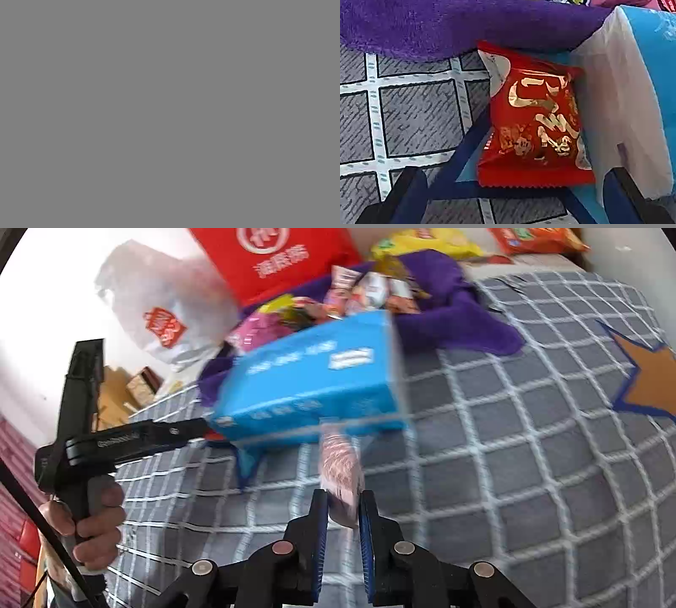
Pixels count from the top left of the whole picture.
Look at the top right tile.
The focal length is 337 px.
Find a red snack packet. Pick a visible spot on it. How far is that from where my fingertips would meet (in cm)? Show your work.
Where the fingertips would meet: pixel (514, 174), depth ≈ 13.1 cm
Red snack packet: pixel (535, 122), depth ≈ 14.3 cm
Forward = object depth − fingertip depth = 14.3 − 13.1 = 1.2 cm
Right of the fingertips ≈ 0.9 cm
Down from the fingertips ≈ -1.9 cm
Distance = √(forward² + right² + down²) = √(1.2² + 0.9² + (-1.9)²) = 2.4 cm
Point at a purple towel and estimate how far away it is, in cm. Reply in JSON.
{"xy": [412, 18], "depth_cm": 14.0}
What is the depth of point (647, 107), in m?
0.130
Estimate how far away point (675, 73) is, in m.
0.134
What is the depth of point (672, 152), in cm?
11.8
